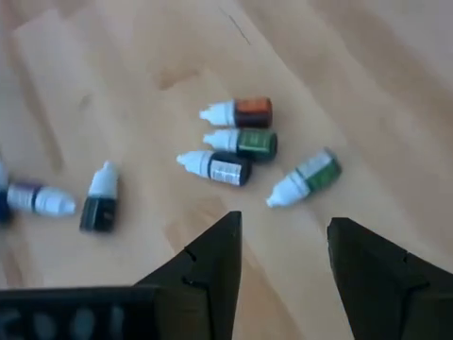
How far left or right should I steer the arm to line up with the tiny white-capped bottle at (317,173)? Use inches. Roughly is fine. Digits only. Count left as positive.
-1
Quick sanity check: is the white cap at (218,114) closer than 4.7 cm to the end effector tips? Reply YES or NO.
NO.
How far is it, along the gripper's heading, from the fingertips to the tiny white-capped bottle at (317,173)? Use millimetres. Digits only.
72
